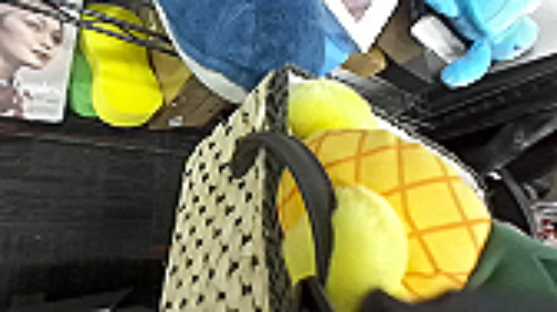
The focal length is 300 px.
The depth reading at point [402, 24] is 475 millimetres.
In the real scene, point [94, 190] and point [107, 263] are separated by 188 millimetres, point to point.
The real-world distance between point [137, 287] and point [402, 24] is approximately 836 millimetres.
